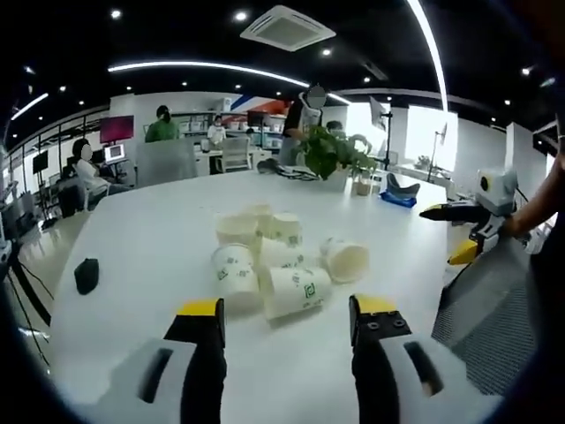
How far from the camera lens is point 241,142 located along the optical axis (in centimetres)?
283.6

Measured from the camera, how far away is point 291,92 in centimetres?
543.1

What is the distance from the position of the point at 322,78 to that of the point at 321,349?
5.652 meters

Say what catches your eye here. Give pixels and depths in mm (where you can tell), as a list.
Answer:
- grey mesh chair [485,300]
- white table [159,238]: 380 mm
- potted plant [331,152]: 743 mm

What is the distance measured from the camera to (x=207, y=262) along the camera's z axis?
32.6 cm

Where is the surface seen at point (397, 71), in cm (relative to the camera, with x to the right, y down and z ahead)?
(257.2, -323.6, 280.6)

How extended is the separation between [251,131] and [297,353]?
4.692 meters

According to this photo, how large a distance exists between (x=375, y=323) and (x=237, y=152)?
307.9cm

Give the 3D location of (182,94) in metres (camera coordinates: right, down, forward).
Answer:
(-2.880, -3.243, 3.825)

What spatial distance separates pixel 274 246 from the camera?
27.7cm

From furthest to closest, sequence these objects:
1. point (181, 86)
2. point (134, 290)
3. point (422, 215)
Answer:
point (181, 86), point (422, 215), point (134, 290)

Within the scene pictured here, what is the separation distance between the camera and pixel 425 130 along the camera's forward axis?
385.0 cm

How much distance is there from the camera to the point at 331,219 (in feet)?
1.788

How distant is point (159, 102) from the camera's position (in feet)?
11.380

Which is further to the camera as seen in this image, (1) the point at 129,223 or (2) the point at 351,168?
(2) the point at 351,168

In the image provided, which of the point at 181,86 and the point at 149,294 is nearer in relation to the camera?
the point at 149,294

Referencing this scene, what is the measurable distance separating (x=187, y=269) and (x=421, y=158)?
4597 millimetres

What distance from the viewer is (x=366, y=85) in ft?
13.619
